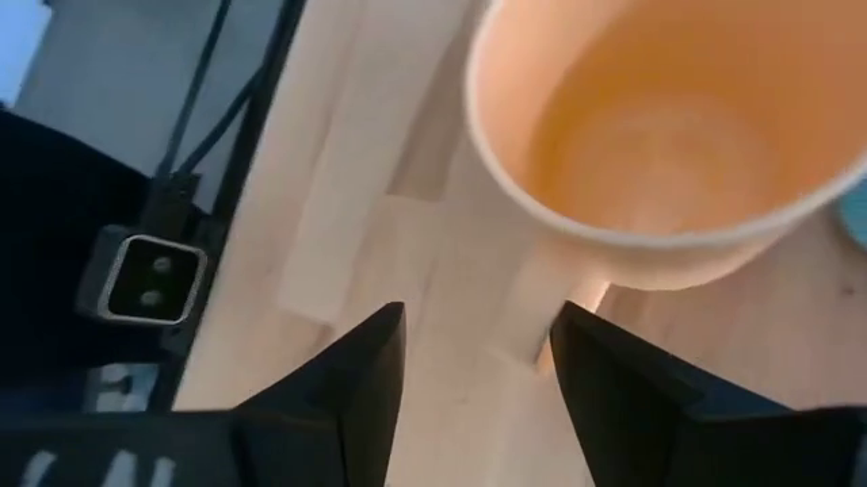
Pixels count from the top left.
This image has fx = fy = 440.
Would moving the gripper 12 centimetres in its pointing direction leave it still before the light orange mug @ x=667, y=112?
No.
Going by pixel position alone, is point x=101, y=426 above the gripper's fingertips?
No.
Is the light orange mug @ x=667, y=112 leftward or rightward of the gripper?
right
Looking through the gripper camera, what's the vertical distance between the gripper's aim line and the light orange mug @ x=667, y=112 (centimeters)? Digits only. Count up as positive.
4.4
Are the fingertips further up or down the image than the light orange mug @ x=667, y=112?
Down.
